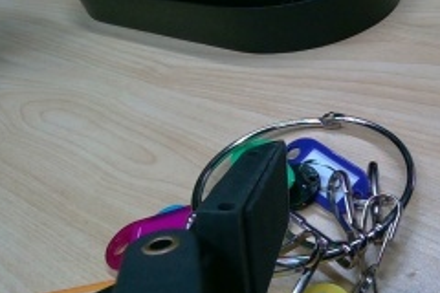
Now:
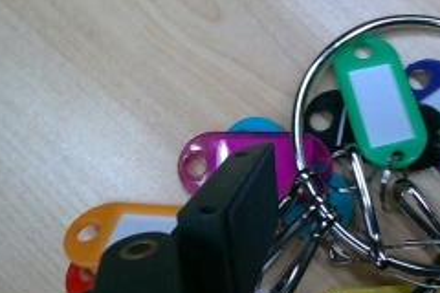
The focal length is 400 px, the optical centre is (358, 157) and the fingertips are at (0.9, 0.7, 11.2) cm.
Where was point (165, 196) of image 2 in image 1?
[92, 281]
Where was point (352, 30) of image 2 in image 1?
[242, 137]
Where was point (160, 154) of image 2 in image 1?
[95, 252]
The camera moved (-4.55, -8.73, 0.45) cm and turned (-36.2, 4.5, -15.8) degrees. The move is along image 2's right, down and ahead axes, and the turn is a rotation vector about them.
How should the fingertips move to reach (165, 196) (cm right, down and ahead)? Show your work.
Same point in image 1: (92, 281)
Lens distortion: small
With the camera's turn undone = (92, 281) rotated by (36.2, -4.5, 15.8) degrees = (33, -74)
Disparity in y = -74 - 196 = -270 px
Pixels from centre = -74 - 157 = -231 px
Depth = (focal length × move down - pixels from centre × move ahead) / disparity = (400 × (-8.73) - (-231) × 0.45) / (-270) = (-3492 - (-103.95)) / (-270) = -3388.05 / (-270) = 12.5 cm
Right of the camera = (x - centre x) × depth / focal length = (165 - 358) × 12.5 / 400 = -6.0 cm
Down from the camera = (y - centre y) × depth / focal length = (196 - 157) × 12.5 / 400 = 1.2 cm
Offset = (right, down, depth) - fingertips = (-6.0, 1.2, 12.5) - (0.9, 0.7, 11.2) = (-6.9, 0.5, 1.3) cm
Between the fingers? no
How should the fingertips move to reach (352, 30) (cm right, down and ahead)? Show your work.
Same point in image 1: (242, 137)
Lens distortion: small
With the camera's turn undone = (242, 137) rotated by (36.2, -4.5, 15.8) degrees = (219, -225)
Disparity in y = -225 - 30 = -255 px
Pixels from centre = -225 - 157 = -382 px
Depth = (focal length × move down - pixels from centre × move ahead) / disparity = (400 × (-8.73) - (-382) × 0.45) / (-255) = (-3492 - (-171.9)) / (-255) = -3320.1 / (-255) = 13.0 cm
Right of the camera = (x - centre x) × depth / focal length = (352 - 358) × 13.0 / 400 = -0.2 cm
Down from the camera = (y - centre y) × depth / focal length = (30 - 157) × 13.0 / 400 = -4.1 cm
Offset = (right, down, depth) - fingertips = (-0.2, -4.1, 13.0) - (0.9, 0.7, 11.2) = (-1.1, -4.8, 1.8) cm
Between the fingers? no
